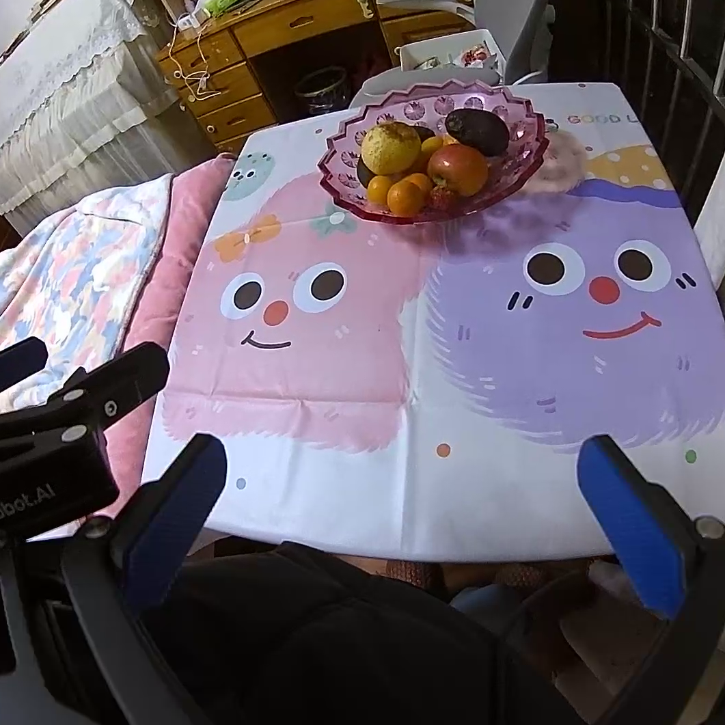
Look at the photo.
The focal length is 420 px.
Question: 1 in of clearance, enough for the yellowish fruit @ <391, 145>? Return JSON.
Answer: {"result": false}

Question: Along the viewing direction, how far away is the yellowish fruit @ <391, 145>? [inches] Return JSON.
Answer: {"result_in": 17.2}

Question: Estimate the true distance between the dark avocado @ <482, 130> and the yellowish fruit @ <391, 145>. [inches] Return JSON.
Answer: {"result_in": 4.3}

